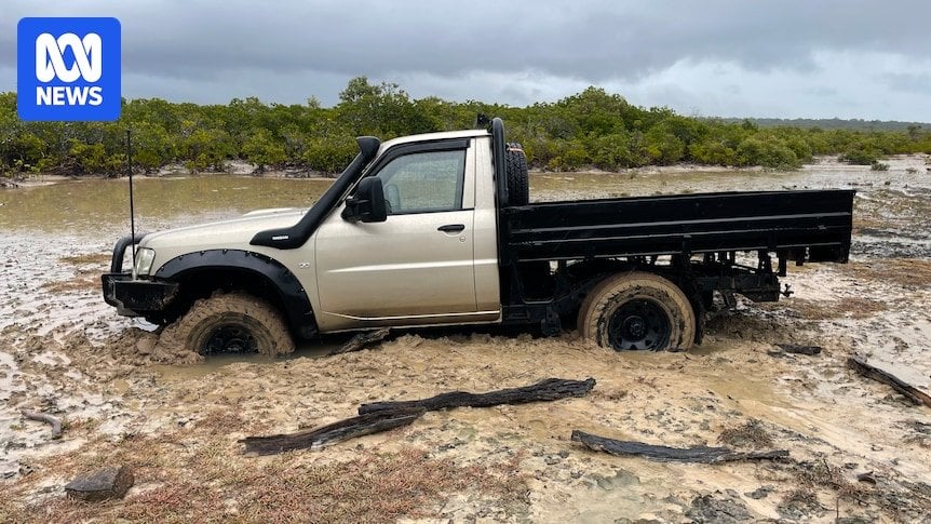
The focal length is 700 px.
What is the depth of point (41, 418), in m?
4.64
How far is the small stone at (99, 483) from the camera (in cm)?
349.8
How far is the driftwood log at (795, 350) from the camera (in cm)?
615.2
